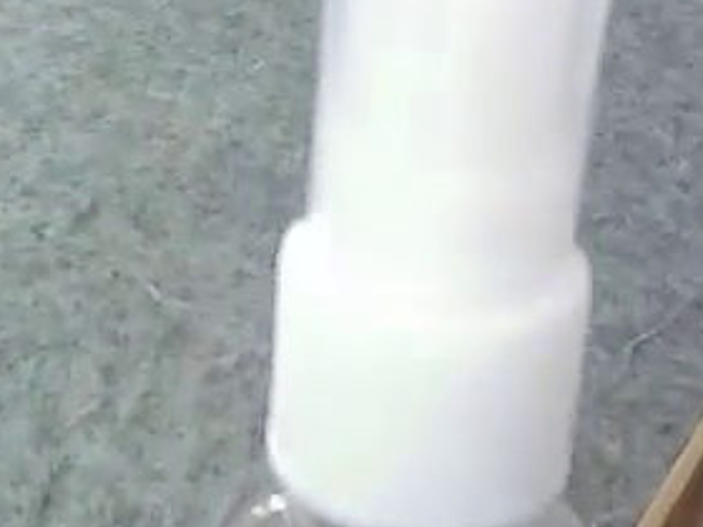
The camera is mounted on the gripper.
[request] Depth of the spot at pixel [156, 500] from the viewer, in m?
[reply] Roughly 0.390 m.
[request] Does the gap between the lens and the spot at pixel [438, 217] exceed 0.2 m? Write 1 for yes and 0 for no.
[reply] 0
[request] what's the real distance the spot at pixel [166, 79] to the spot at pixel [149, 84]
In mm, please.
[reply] About 8 mm.
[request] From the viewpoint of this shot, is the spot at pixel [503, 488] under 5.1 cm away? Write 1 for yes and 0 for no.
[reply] 0
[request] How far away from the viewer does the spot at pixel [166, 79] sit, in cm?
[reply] I'd say 52.2 cm.
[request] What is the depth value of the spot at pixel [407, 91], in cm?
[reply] About 8.2 cm from the camera.
